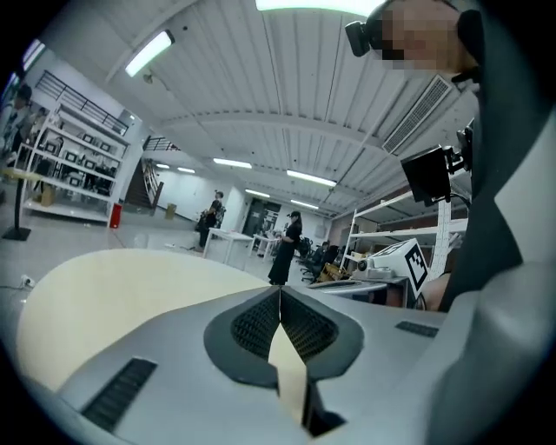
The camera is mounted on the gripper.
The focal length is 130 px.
- how far away is the surface at (363,111) from the camera in this shot
- 1.32 meters
- how far away is the surface at (255,220) from the camera in this shot
- 4.73 meters
- how far away is the surface at (217,271) from the camera in this shot
- 0.72 meters
- how far away is the surface at (397,191) from the camera in this shot
- 2.20 meters
